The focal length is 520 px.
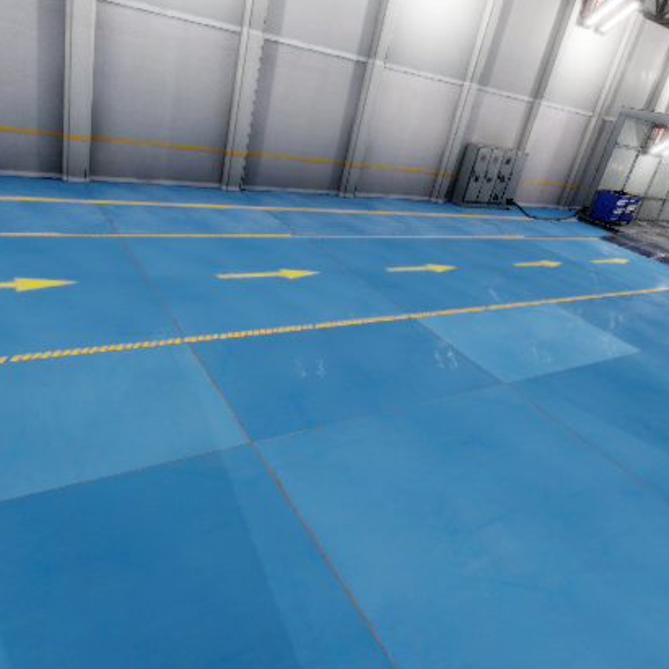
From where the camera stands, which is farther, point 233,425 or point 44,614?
point 233,425

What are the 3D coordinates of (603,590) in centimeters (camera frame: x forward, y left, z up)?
(483, -229, -215)

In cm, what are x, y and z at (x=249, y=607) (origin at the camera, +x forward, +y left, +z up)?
(393, 61, -191)

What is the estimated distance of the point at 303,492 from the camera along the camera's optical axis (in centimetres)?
499

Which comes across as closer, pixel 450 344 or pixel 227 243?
pixel 450 344

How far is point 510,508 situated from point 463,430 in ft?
3.82

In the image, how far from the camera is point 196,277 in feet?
28.1

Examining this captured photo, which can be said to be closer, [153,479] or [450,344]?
[153,479]

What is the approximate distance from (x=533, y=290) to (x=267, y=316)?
22.1ft

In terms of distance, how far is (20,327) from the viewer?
6215 millimetres

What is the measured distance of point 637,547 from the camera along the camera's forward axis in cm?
538

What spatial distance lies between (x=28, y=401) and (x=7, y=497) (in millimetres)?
1239

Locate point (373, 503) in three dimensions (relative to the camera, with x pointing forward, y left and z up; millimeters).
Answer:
(5072, -351, -1538)

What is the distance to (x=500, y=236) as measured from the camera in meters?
15.8

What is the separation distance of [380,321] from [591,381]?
133 inches

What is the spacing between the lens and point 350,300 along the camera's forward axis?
29.9ft

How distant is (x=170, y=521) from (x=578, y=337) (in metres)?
8.15

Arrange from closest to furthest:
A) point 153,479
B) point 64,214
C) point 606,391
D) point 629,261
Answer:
point 153,479 < point 606,391 < point 64,214 < point 629,261

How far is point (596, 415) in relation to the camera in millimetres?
7452

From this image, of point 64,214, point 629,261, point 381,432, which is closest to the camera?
point 381,432

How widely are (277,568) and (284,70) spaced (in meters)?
12.7

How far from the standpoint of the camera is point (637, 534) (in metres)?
5.54

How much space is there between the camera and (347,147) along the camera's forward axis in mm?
15581
